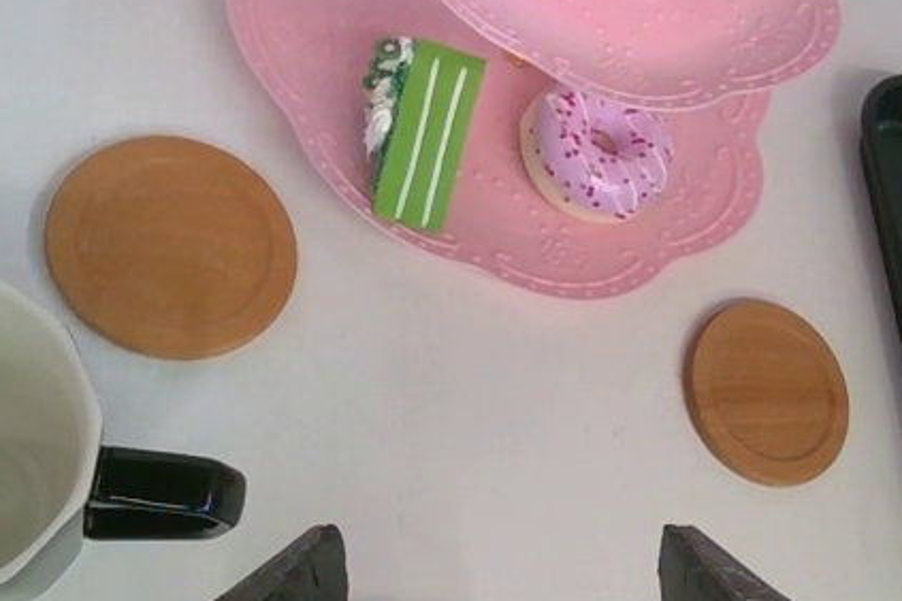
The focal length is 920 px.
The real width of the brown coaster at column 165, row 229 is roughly 9 centimetres.
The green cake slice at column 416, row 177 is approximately 3 centimetres in width.
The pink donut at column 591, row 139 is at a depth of 40 centimetres.
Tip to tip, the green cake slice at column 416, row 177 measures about 7 centimetres.
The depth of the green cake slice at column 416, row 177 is 36 centimetres.
